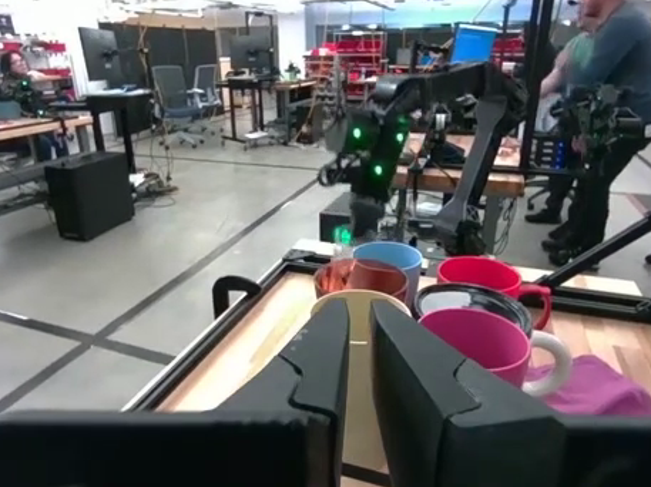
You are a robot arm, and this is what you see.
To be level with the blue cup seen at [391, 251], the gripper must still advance 396 millimetres.
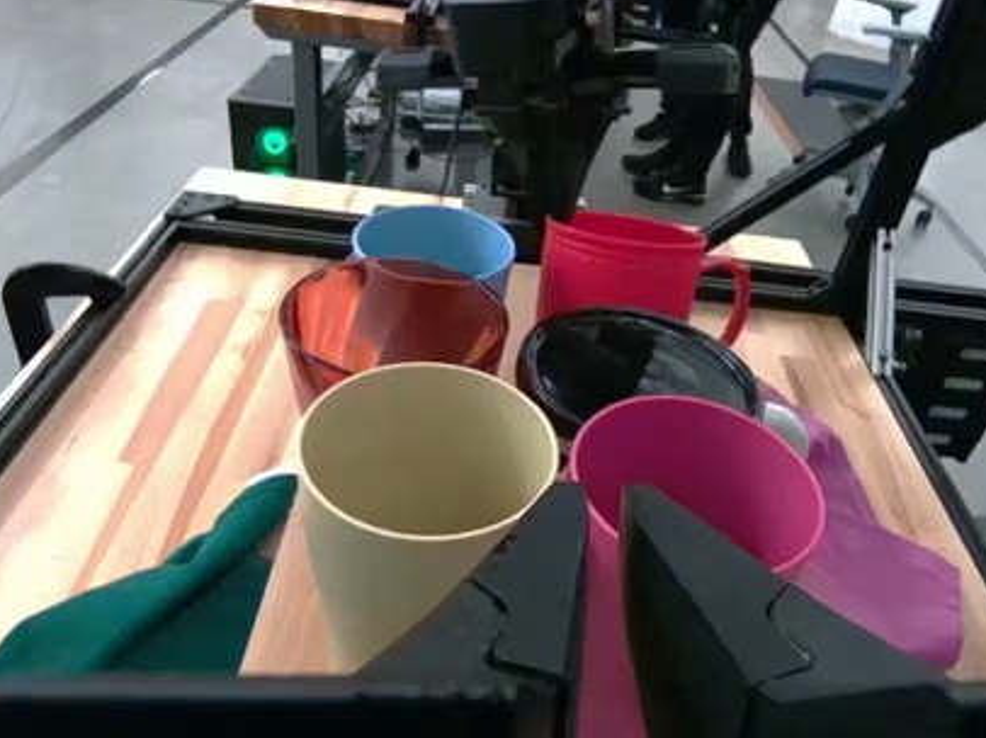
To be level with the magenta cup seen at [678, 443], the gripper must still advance 141 millimetres.
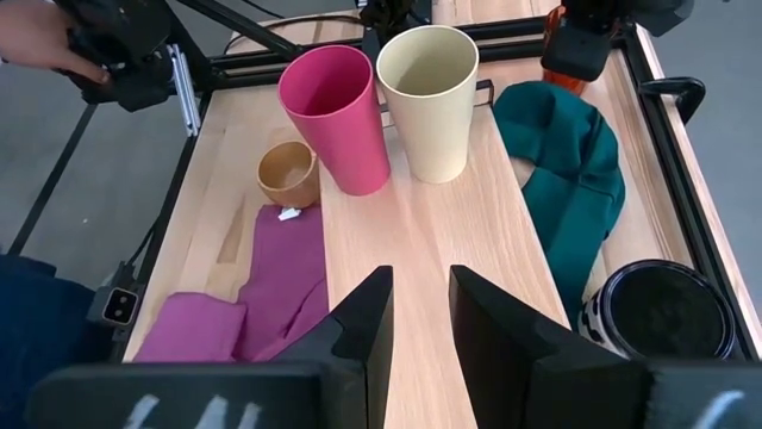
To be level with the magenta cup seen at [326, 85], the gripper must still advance 261 millimetres.
